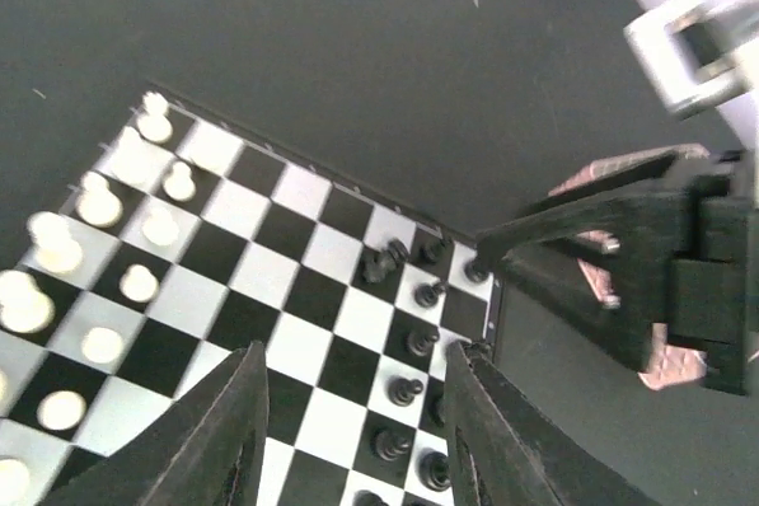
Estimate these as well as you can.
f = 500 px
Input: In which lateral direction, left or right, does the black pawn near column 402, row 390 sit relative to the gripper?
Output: right
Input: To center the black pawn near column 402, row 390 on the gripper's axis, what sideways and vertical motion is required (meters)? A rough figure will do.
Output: right 0.02 m, then down 0.14 m
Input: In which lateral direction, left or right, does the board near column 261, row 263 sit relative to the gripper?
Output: left
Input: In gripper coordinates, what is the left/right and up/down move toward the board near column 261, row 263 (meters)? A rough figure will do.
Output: left 0.06 m, then down 0.08 m
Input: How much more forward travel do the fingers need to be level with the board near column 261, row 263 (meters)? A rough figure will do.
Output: 0.17 m
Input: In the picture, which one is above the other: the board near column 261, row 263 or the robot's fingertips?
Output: the board near column 261, row 263
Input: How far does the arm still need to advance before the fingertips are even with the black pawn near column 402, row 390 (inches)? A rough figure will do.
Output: 5 in
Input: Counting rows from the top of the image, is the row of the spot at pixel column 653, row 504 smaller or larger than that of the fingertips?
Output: larger
